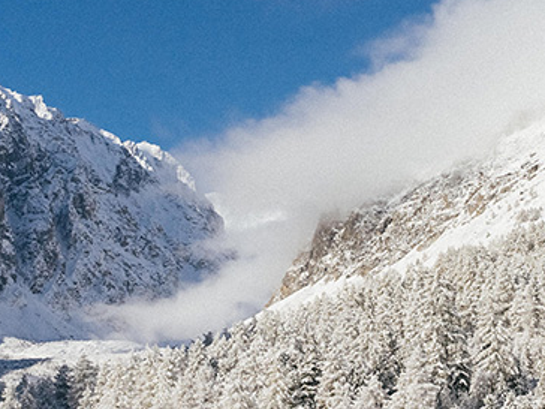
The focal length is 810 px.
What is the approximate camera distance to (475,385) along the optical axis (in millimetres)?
69799

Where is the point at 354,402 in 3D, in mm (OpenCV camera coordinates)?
(6949, 16425, 68005)

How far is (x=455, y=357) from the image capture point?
7290 centimetres

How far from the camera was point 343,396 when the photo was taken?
226 feet

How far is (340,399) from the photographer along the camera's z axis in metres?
68.6

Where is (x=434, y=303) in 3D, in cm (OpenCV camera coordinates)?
(1551, 934, 7634)

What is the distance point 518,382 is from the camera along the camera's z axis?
68.2 metres

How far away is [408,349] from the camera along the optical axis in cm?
7546

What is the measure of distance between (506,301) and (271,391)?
24.3 meters

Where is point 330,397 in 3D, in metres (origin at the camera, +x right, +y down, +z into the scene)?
(5.30, 17.16, 72.85)

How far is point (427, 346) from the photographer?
7021cm

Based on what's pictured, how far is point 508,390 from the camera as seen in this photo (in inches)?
2634

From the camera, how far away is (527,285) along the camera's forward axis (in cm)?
7719

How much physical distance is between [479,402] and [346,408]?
482 inches
